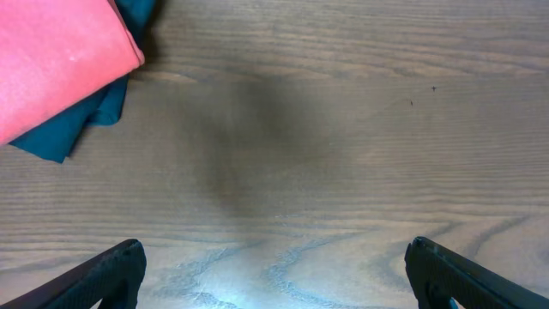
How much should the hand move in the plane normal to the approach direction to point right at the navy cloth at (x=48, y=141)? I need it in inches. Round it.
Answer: Move 8 inches left and 1 inch down.
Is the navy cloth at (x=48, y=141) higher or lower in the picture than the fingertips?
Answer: The navy cloth at (x=48, y=141) is higher in the picture.
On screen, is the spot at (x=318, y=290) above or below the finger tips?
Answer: The spot at (x=318, y=290) appears below the finger tips in the 2D image.
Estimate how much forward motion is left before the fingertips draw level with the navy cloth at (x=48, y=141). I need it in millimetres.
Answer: 161 millimetres forward.
